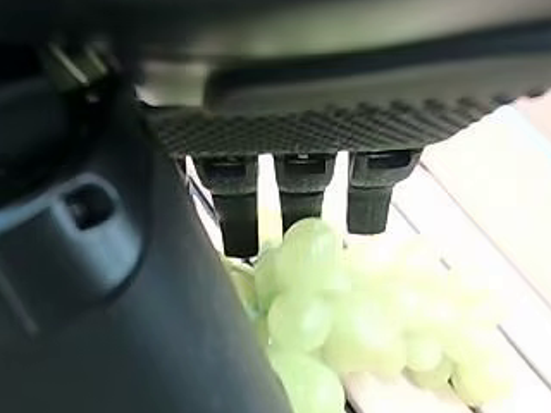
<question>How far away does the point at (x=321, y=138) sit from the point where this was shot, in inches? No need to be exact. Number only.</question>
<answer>3</answer>
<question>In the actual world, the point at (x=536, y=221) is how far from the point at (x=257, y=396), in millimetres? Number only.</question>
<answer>297</answer>
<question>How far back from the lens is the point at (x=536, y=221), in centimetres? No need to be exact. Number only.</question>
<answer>32</answer>
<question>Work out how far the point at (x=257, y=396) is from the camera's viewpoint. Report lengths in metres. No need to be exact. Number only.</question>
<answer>0.07</answer>
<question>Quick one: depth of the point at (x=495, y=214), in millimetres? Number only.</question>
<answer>333</answer>
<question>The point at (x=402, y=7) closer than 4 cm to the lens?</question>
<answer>no</answer>
